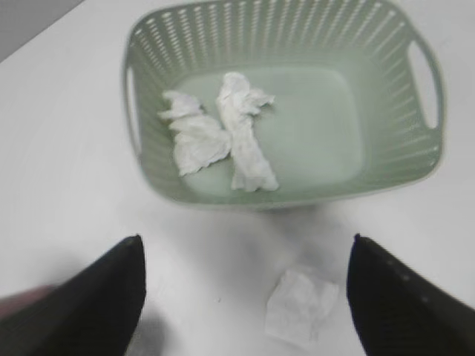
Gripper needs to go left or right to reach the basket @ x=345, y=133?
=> The basket? right.
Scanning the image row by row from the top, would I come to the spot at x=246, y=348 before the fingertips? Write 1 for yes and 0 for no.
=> 0.
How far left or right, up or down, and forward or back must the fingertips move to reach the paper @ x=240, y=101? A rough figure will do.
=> Travel 1 millimetre to the left, 4 millimetres up and 249 millimetres forward.
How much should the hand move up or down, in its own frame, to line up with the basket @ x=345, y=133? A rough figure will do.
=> The up/down move of the end effector in its own frame that lines it up with the basket @ x=345, y=133 is 27 millimetres down.
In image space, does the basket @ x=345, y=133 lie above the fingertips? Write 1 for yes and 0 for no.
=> 1.
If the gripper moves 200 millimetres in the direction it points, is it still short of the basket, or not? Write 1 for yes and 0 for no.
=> 1
